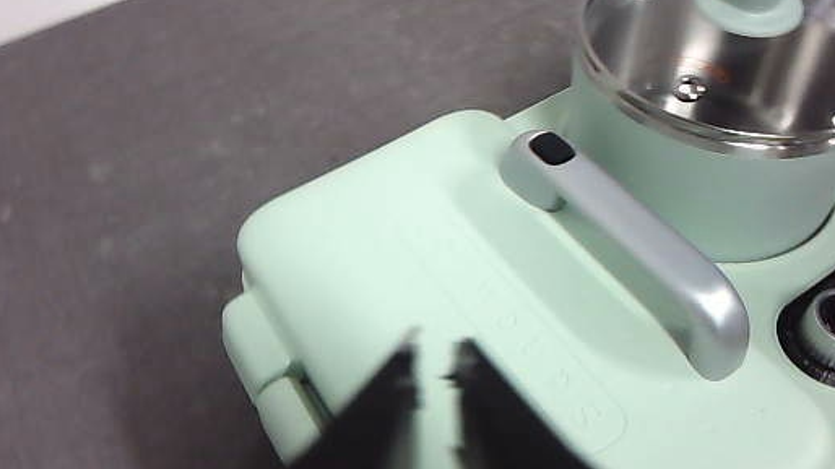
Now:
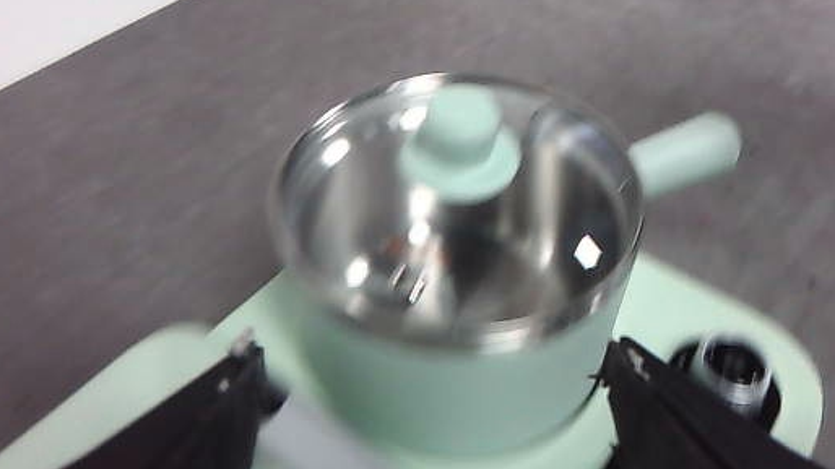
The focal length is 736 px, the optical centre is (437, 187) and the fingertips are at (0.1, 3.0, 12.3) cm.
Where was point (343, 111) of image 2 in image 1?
out of view
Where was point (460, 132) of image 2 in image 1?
out of view
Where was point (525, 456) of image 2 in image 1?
[742, 266]
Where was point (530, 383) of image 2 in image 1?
[767, 197]
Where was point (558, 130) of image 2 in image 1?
[833, 10]
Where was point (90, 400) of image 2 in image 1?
[401, 151]
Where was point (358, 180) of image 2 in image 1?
[648, 22]
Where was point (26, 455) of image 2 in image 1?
[351, 176]
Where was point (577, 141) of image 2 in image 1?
out of view
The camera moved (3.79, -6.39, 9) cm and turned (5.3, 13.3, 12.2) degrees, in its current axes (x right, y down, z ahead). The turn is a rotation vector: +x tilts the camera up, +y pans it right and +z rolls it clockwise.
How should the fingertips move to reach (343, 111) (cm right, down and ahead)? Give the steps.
Same point in image 1: out of view, so can't triangulate
Depth by eye ≈ 34.7 cm
Right of the camera = (x - centre x) · depth / focal length = (343 - 437) · 34.7 / 736 = -4.4 cm
Down from the camera = (y - centre y) · depth / focal length = (111 - 187) · 34.7 / 736 = -3.6 cm
From the fingertips = (right, down, depth) - fingertips = (-4.4, -3.6, 34.7) - (0.1, 3.0, 12.3) = (-4.5, -6.6, 22.4) cm
Would closing now pinch that exact spot? no
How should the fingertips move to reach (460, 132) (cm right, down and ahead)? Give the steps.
Same point in image 1: out of view, so can't triangulate
Depth by eye ≈ 28.8 cm
Right of the camera = (x - centre x) · depth / focal length = (460 - 437) · 28.8 / 736 = 0.9 cm
Down from the camera = (y - centre y) · depth / focal length = (132 - 187) · 28.8 / 736 = -2.2 cm
From the fingertips = (right, down, depth) - fingertips = (0.9, -2.2, 28.8) - (0.1, 3.0, 12.3) = (0.8, -5.2, 16.5) cm
Would closing now pinch that exact spot? no
